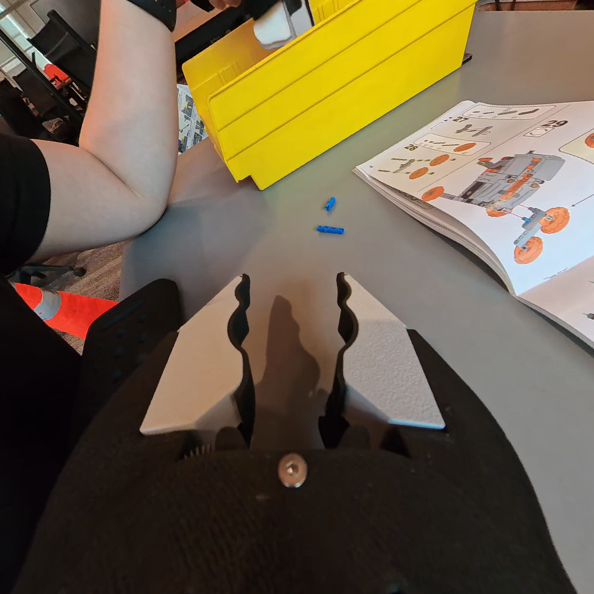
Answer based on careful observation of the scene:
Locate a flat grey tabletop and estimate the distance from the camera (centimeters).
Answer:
[418,321], 15.3 centimeters

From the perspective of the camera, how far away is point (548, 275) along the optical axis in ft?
0.451

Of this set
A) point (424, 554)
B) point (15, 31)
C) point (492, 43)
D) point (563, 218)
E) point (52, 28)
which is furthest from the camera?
point (15, 31)

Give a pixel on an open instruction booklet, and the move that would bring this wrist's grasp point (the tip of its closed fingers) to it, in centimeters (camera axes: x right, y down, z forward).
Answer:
(482,205), offset (11.4, -4.2, -0.2)

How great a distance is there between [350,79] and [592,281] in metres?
0.253

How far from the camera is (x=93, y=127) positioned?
271 millimetres

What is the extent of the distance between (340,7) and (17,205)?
46.3 centimetres

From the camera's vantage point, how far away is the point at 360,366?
0.078 metres

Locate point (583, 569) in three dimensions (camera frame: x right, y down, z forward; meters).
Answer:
(0.101, 0.096, 0.088)

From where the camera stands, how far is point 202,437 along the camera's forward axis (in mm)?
64

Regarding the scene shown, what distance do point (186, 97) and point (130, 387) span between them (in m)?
1.536

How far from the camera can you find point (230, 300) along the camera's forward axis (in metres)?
0.109

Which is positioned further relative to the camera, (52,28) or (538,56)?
(52,28)

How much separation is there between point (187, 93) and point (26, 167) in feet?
4.216

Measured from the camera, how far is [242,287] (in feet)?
0.399

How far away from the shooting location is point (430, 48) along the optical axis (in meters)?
0.250

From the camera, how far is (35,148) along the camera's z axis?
0.240 m

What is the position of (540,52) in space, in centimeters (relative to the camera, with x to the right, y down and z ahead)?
(23.9, -24.1, 24.5)

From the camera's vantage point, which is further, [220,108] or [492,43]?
[492,43]
